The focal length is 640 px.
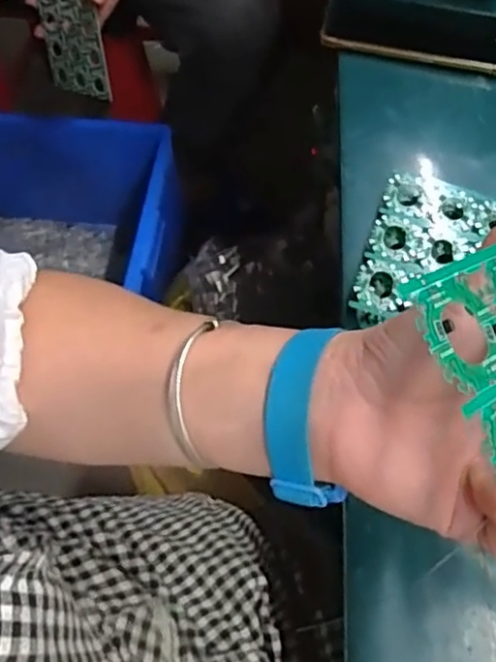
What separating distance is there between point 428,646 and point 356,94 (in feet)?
1.30

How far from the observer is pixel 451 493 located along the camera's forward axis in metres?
0.26

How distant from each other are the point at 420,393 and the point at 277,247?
494 mm

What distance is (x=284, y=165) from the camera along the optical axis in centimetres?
123.4

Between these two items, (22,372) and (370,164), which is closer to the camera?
(22,372)

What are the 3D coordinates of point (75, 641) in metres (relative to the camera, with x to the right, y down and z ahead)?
(-0.068, 0.125, 0.303)

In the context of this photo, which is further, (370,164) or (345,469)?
(370,164)

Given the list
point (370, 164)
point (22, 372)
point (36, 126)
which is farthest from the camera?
point (36, 126)

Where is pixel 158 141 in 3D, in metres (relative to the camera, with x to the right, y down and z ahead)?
(-0.147, -0.320, 1.073)

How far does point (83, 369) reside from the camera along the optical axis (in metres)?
0.32

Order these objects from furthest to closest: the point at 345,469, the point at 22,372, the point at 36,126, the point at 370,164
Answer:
the point at 36,126 → the point at 370,164 → the point at 22,372 → the point at 345,469

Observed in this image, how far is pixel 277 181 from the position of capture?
125.9 cm

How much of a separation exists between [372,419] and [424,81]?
389 millimetres

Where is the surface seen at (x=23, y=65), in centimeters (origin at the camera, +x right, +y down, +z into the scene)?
(-51.2, -62.0, 150.6)

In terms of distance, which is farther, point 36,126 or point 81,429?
point 36,126

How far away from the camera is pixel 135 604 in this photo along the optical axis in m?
0.42

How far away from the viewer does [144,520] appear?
1.695ft

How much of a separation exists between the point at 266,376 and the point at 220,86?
0.80 m

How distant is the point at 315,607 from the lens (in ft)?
1.47

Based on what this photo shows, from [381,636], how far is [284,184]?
1019mm

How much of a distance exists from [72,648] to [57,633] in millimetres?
17

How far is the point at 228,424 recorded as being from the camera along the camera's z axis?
28.5cm

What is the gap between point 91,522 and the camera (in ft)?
1.52
